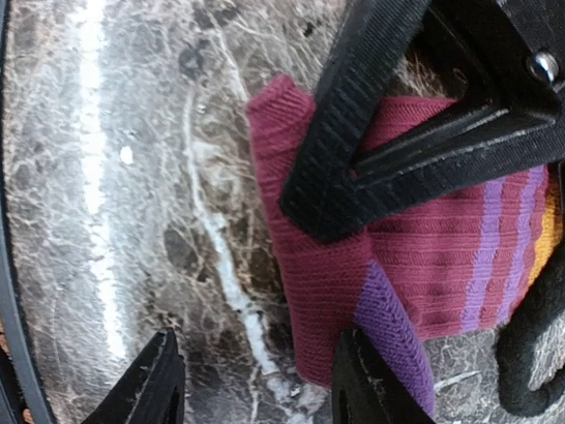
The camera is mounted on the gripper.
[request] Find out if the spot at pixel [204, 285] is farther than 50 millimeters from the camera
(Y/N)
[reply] Y
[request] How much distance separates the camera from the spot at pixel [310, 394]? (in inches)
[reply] About 4.6 inches from the camera.
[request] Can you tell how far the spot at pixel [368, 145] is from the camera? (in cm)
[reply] The depth is 8.5 centimeters.
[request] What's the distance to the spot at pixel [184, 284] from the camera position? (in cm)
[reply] Somewhere near 10.3 centimeters.
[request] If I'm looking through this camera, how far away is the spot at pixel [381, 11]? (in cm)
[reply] Its depth is about 5.7 centimeters.
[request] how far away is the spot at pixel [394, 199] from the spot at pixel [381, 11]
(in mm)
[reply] Around 39 millimeters.
